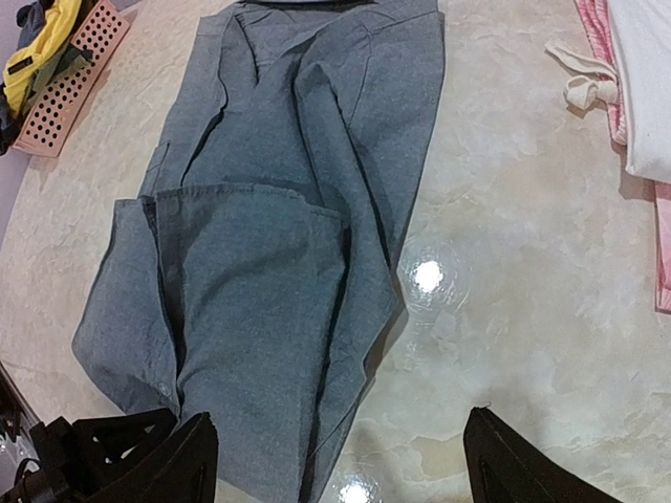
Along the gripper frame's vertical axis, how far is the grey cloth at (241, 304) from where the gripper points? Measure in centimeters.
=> 3.7 down
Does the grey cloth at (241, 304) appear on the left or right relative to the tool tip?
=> left
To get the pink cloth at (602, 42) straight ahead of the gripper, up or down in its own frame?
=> up
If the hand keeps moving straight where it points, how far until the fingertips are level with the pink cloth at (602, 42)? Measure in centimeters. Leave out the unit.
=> 17.7
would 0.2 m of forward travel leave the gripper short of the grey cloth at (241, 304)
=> no
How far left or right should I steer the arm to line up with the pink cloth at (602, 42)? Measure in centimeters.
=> 20.5 to the right
